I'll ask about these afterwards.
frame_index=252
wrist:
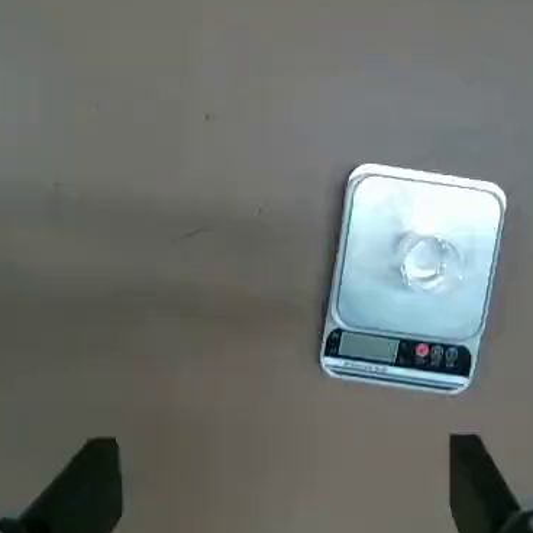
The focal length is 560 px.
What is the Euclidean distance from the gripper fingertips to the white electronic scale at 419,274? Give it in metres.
I'd put it at 0.357 metres.
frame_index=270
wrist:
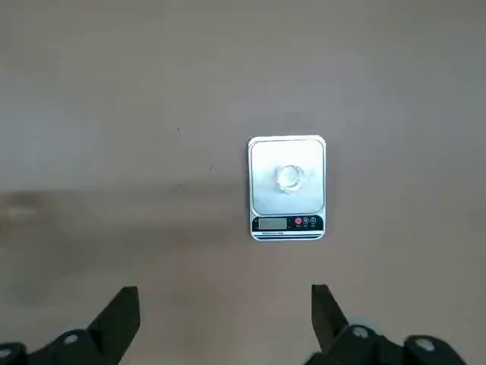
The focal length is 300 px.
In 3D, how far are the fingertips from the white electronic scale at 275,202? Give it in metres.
Looks like 0.411 metres.
